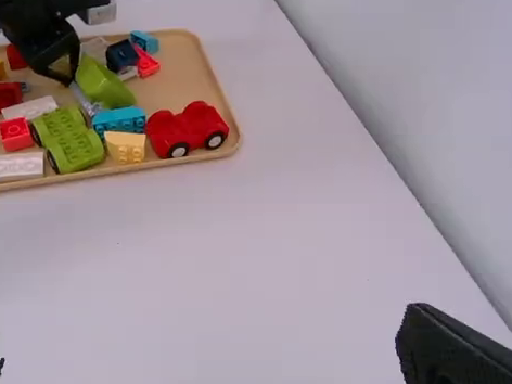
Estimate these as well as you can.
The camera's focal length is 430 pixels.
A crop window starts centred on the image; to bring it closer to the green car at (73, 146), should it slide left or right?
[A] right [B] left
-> [B]
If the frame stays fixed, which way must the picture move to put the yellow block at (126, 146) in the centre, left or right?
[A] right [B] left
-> [A]
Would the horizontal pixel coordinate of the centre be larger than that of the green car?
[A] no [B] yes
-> [B]
